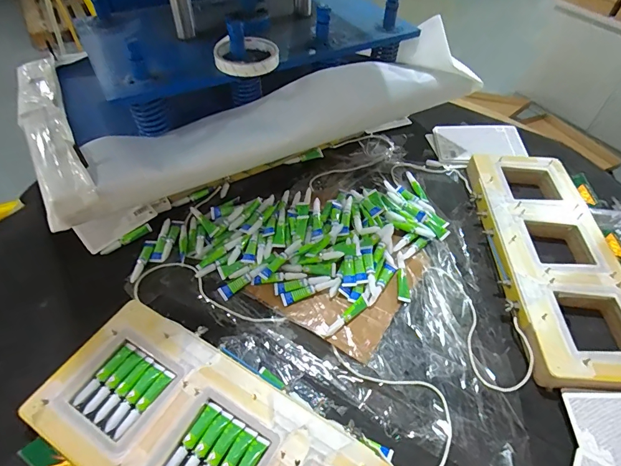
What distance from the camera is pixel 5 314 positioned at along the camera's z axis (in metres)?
0.527

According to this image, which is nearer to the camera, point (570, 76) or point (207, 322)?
point (207, 322)

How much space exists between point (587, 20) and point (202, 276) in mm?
2336

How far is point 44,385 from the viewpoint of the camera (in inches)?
16.97

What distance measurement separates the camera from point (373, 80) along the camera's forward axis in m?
0.593

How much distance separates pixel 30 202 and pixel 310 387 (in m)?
0.562

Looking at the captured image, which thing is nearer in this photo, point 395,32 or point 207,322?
point 207,322

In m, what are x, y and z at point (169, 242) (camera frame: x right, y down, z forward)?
(-0.225, 0.014, 0.603)

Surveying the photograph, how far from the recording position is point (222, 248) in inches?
23.12

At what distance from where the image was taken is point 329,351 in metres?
0.504

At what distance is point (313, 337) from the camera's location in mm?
516

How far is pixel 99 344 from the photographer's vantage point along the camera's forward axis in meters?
0.465

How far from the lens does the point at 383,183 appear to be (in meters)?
0.702

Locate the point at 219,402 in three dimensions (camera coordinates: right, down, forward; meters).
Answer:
(-0.103, 0.192, 0.429)

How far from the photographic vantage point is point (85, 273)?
56.6 centimetres

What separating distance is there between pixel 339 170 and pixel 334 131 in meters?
0.144

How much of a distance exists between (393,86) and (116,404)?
58.3 cm

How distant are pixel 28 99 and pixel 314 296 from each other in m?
0.530

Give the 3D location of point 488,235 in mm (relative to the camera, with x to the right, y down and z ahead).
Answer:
(292, 5, 619)

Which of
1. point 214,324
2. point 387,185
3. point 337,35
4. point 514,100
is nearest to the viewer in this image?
point 214,324

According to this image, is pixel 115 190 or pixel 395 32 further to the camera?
pixel 395 32

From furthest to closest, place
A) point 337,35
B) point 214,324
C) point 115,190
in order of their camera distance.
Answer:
1. point 337,35
2. point 214,324
3. point 115,190

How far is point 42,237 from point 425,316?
0.594 metres
